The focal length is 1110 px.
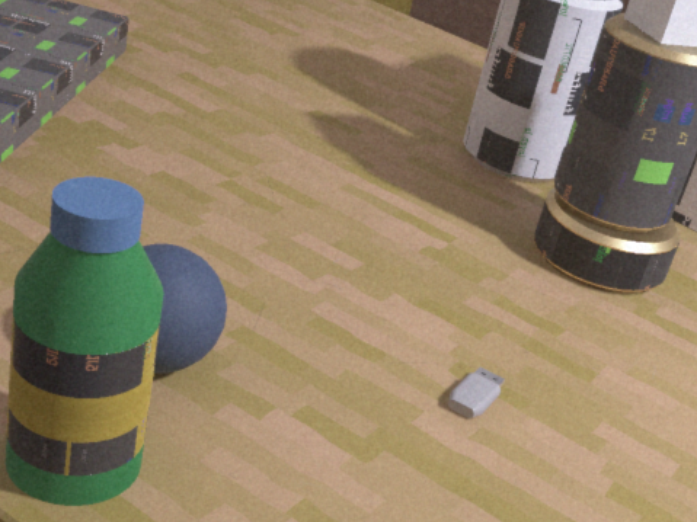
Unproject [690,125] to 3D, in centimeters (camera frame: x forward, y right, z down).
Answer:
(61.1, 19.1, -7.6)

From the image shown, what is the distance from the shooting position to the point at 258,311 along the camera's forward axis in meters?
0.560

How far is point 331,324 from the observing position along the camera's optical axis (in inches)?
22.12

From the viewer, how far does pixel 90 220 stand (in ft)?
1.224

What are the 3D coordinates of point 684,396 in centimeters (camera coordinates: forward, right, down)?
(56.7, 17.5, 7.1)

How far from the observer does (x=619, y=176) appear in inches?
24.58

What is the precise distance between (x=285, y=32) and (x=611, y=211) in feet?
1.283

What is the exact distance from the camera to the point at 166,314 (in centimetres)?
46.7

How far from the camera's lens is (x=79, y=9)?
803 mm

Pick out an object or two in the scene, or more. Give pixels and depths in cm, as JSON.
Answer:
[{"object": "jar", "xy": [540, 58], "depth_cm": 71.6}, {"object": "cube", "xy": [681, 0], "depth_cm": 58.4}, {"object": "can", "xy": [604, 250], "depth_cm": 63.4}]

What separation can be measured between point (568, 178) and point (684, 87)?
8.8 cm

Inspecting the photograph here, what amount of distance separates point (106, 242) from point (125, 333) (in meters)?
0.034

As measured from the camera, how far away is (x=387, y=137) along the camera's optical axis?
2.568ft

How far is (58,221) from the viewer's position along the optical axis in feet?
1.240
